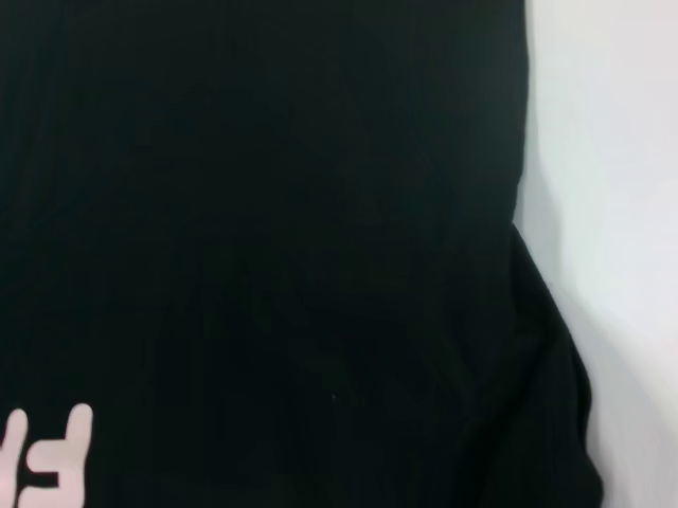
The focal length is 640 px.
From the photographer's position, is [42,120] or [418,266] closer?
[418,266]

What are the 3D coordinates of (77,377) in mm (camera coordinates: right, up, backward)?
(-120, -55, -289)

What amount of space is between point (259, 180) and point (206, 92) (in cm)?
6.9

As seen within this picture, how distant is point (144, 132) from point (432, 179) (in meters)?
0.164

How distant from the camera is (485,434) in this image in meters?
0.210

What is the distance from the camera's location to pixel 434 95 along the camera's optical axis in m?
0.272

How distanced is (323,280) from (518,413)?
0.300ft

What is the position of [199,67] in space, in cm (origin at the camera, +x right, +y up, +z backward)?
(-7.7, 9.9, -33.9)

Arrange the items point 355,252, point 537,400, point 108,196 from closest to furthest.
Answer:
point 537,400, point 355,252, point 108,196

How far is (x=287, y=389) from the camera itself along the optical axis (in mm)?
246

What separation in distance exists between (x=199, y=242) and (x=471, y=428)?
149 millimetres

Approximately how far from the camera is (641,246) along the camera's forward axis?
215mm

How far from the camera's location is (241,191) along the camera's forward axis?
0.967ft

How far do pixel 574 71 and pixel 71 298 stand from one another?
0.807 ft

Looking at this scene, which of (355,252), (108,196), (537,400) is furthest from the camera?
(108,196)

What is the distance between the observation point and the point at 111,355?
287mm

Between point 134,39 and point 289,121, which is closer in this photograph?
point 289,121

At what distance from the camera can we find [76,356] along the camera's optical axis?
0.967 feet

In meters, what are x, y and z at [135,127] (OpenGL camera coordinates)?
(-0.111, 0.068, -0.341)

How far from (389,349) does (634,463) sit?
0.282ft

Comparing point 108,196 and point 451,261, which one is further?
point 108,196

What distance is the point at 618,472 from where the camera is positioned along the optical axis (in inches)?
7.59

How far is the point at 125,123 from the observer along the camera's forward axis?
345 mm
